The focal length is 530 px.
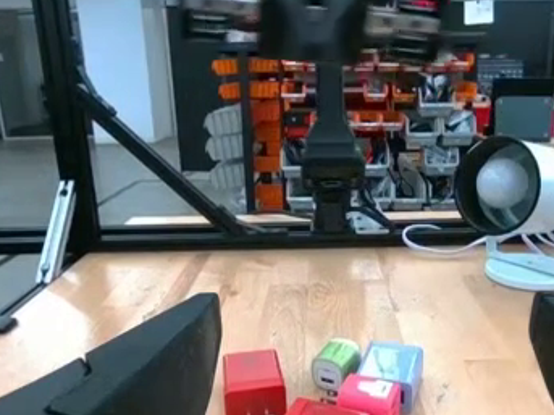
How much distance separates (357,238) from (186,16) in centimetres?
44.1

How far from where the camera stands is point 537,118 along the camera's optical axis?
206.0 centimetres

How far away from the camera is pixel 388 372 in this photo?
0.384 metres

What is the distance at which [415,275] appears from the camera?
2.058 feet

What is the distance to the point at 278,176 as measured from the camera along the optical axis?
2688mm

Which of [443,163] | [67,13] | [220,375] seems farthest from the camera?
[443,163]

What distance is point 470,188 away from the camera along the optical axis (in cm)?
57.8

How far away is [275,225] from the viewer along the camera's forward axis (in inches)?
31.84

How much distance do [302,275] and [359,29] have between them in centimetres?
36.8

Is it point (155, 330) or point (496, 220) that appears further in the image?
point (496, 220)

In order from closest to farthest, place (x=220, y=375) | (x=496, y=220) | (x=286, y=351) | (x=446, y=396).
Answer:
(x=446, y=396), (x=220, y=375), (x=286, y=351), (x=496, y=220)

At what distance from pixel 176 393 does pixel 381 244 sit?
0.669 metres

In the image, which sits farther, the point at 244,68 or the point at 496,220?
the point at 244,68

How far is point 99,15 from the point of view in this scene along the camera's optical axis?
5.177 meters

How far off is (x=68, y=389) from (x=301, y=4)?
29.7 centimetres

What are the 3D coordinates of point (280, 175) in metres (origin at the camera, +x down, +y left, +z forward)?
(-0.163, -0.024, 2.674)

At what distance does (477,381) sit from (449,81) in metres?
1.968

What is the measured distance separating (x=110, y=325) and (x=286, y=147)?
7.006 feet

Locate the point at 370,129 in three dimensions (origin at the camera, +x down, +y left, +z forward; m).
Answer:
(-0.336, -0.411, 2.249)

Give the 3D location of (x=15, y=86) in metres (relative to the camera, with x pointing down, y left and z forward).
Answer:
(-1.167, 2.509, 5.296)

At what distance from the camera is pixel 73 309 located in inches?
23.13

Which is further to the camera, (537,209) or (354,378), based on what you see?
(537,209)

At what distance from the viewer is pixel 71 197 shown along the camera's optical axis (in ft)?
2.433
